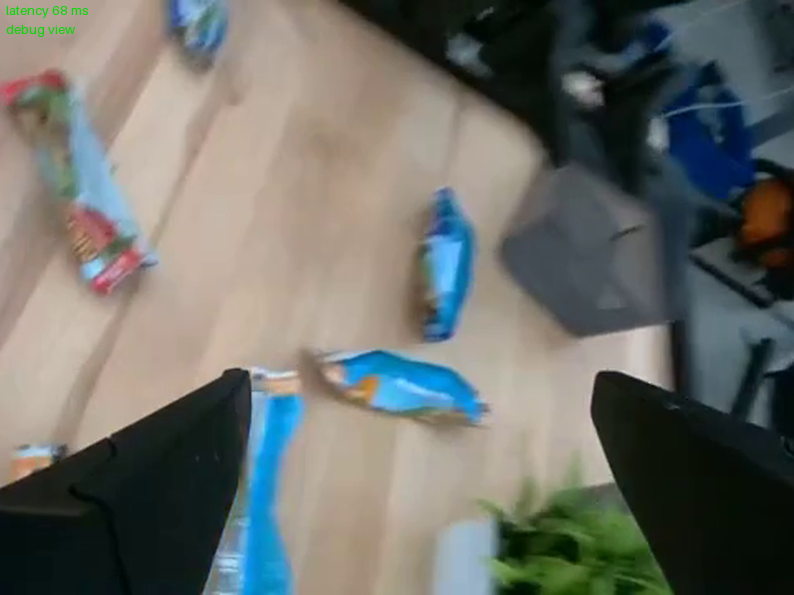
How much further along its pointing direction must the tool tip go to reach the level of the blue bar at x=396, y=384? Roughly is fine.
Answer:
8 inches
